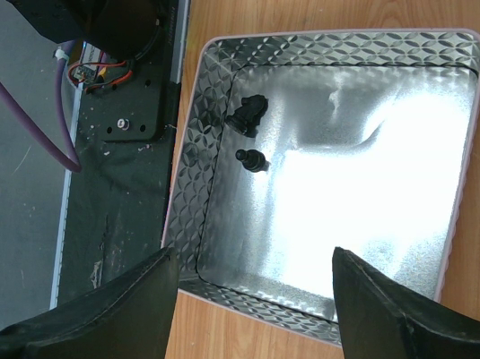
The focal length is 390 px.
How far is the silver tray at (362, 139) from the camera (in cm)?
24.8
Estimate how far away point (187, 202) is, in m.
0.277
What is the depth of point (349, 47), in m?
0.234
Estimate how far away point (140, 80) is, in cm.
33.5
